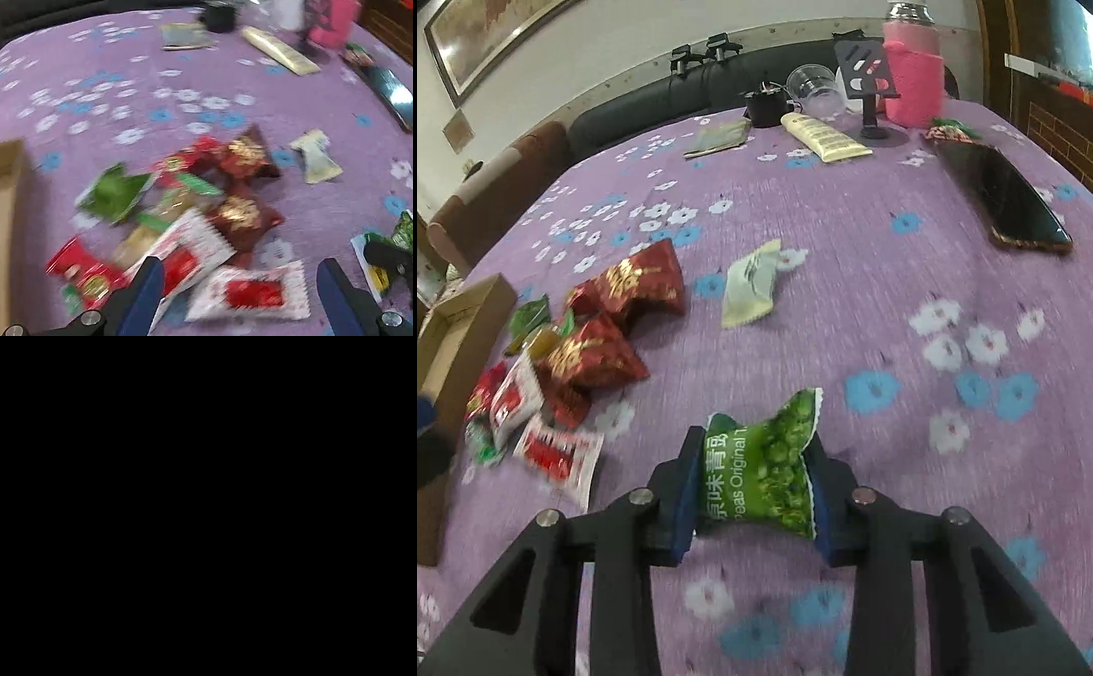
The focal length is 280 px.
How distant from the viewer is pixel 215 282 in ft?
0.534

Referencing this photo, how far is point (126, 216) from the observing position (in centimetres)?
20.5

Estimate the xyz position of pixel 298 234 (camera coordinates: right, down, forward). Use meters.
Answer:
(0.070, 0.050, 0.203)

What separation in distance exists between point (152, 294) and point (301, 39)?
475 millimetres

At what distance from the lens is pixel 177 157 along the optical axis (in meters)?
0.226

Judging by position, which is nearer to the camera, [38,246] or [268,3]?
[38,246]

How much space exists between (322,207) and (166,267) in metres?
0.138

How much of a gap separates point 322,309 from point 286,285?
0.031 metres

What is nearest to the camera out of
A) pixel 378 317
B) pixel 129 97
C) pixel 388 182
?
pixel 378 317

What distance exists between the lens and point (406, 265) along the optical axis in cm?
13.3

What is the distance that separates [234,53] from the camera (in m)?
0.411

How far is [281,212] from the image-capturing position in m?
0.216

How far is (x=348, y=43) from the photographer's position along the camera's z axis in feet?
1.411

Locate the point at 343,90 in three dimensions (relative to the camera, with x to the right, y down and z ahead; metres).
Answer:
(0.188, -0.111, 0.351)

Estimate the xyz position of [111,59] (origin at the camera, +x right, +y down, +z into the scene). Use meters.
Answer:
(-0.150, -0.167, 0.397)

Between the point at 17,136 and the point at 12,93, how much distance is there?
127 mm

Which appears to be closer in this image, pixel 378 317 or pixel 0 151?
pixel 378 317

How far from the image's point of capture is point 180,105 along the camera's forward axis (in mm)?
307

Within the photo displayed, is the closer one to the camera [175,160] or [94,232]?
[94,232]

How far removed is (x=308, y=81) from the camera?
0.361 meters

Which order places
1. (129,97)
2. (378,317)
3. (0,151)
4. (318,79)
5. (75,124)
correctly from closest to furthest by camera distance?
(378,317), (0,151), (75,124), (129,97), (318,79)

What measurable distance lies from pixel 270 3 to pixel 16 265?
0.549 m

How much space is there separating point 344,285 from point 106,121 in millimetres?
274
